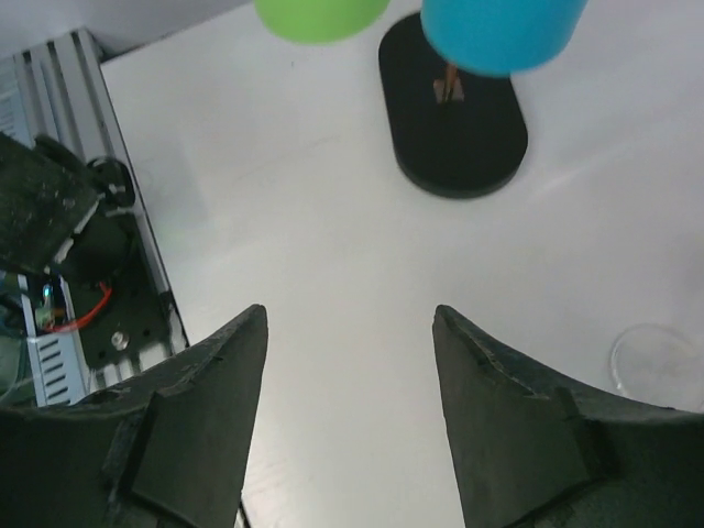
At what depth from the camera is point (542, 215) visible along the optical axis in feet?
1.23

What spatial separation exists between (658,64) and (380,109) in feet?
0.92

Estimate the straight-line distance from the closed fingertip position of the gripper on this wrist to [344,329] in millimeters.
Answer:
207

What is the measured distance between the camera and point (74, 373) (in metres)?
0.35

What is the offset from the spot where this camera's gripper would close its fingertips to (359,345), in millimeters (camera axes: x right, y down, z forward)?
(5, 49, 198)

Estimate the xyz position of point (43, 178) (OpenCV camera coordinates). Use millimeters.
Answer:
(-199, -54, 271)

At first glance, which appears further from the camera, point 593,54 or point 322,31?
point 593,54

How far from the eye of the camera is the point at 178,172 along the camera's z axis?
42.3 centimetres

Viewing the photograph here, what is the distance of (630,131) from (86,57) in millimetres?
588

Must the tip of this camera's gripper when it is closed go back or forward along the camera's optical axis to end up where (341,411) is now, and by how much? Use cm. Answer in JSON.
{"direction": "forward", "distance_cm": 18.1}

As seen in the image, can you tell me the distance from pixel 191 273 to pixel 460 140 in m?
0.27

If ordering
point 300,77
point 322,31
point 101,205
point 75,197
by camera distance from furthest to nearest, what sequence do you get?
1. point 300,77
2. point 101,205
3. point 75,197
4. point 322,31

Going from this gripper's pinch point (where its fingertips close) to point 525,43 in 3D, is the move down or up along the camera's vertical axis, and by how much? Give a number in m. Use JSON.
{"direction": "up", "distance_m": 0.119}

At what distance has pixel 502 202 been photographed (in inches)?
15.03

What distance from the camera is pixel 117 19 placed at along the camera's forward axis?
0.52m

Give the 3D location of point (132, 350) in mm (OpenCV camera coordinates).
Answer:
(-183, 71, 351)

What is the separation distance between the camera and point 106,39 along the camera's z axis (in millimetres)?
531

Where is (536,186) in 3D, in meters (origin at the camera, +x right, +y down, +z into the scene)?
(0.163, -0.070, 0.385)

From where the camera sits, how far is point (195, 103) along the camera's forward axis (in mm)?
453

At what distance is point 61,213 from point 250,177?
0.17 m

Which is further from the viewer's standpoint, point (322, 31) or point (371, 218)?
point (371, 218)

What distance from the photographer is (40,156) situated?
271 millimetres

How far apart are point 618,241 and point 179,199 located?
0.40 m

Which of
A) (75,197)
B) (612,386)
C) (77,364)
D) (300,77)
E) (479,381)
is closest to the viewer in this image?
(479,381)

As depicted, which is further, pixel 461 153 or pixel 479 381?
pixel 461 153

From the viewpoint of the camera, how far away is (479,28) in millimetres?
195

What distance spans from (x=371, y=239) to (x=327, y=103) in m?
0.16
